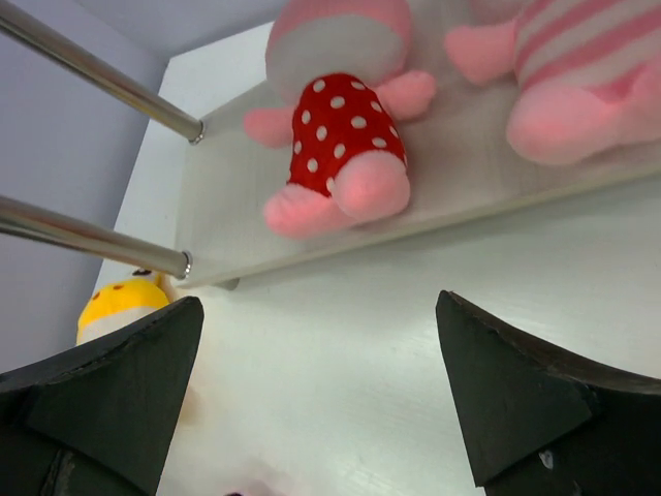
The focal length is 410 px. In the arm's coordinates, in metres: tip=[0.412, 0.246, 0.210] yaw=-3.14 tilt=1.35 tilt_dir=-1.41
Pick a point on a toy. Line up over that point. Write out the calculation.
Toy: pixel (336, 52)
Going straight down, the gripper lands at: (476, 365)
Gap right in the image ≈ -0.011 m
Gap up in the image ≈ 0.167 m
Image right, in the arm's axes = (cos(yaw), sin(yaw)) = (cos(-3.14), sin(-3.14)) = (-1.000, -0.002)
Image up, in the arm's axes = (-sin(yaw), cos(yaw)) = (0.002, -1.000)
Move = gap right · image right + gap up · image up = -0.011 · (-1.000, -0.002) + 0.167 · (0.002, -1.000) = (0.011, -0.167) m
New position = tip + move = (0.412, 0.246) + (0.011, -0.167) = (0.423, 0.079) m
Length of the move = √(0.011² + (-0.167)²) = 0.167 m
Lined up before moving (within 0.02 m)? 0.167 ≥ 0.02, so no
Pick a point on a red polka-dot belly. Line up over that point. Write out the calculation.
Red polka-dot belly: pixel (341, 123)
Going straight down, the gripper lands at: (476, 365)
Gap right in the image ≈ -0.013 m
Gap up in the image ≈ 0.118 m
Image right, in the arm's axes = (cos(yaw), sin(yaw)) = (cos(-3.14), sin(-3.14)) = (-1.000, -0.002)
Image up, in the arm's axes = (-sin(yaw), cos(yaw)) = (0.002, -1.000)
Move = gap right · image right + gap up · image up = -0.013 · (-1.000, -0.002) + 0.118 · (0.002, -1.000) = (0.013, -0.118) m
New position = tip + move = (0.412, 0.246) + (0.013, -0.118) = (0.425, 0.128) m
Length of the move = √(0.013² + (-0.118)²) = 0.119 m
Lined up before moving (within 0.02 m)? 0.119 ≥ 0.02, so no
